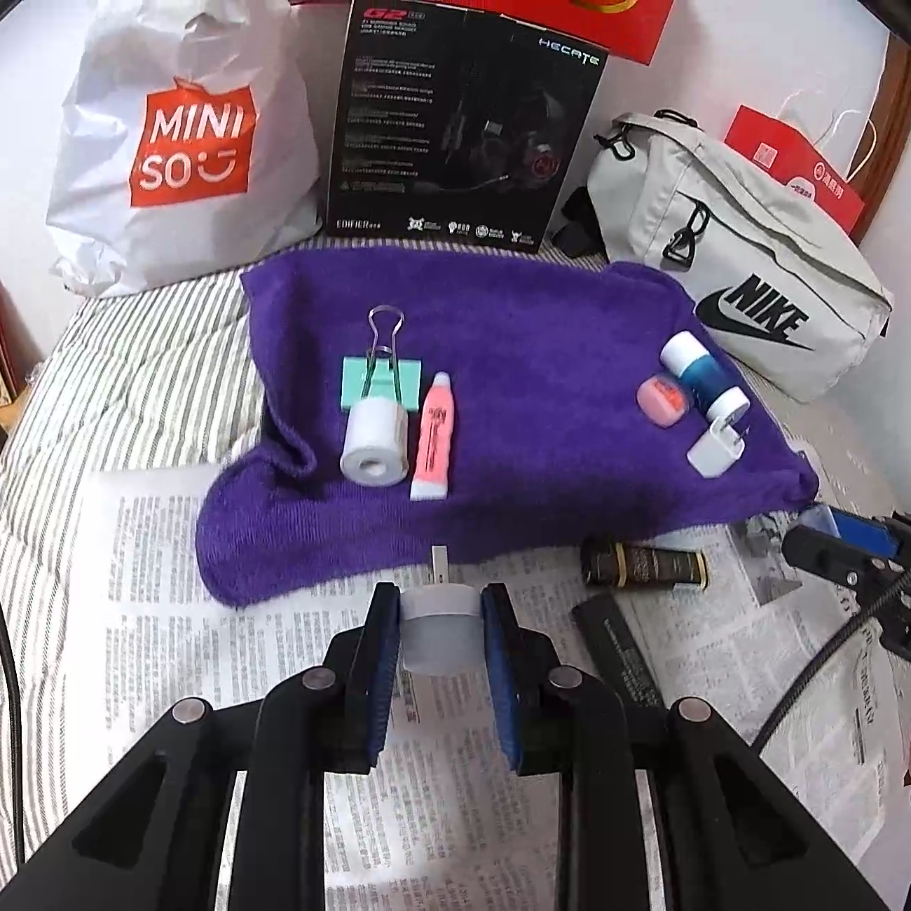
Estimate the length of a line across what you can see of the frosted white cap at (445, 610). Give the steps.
True span ≈ 2.1 cm
Edges: (401, 611), (481, 610)
Apparent span = √((481 - 401)² + (611 - 610)²) = 80 px
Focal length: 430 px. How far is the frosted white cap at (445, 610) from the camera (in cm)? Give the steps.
Distance from the camera = focal length · true span / apparent span = 430 · 2.1 / 80 = 11.3 cm
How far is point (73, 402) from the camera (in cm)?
20.1
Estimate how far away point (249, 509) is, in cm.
14.6
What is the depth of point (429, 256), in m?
0.27
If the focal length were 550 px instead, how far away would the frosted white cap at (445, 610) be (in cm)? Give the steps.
Distance from the camera = focal length · true span / apparent span = 550 · 2.1 / 80 = 14.4 cm
